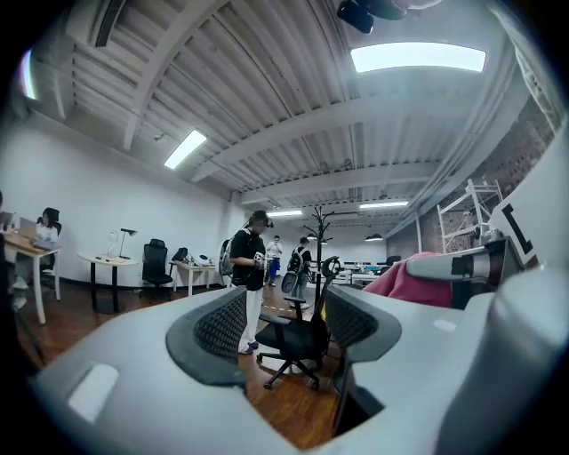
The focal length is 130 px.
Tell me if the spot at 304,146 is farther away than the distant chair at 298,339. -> yes
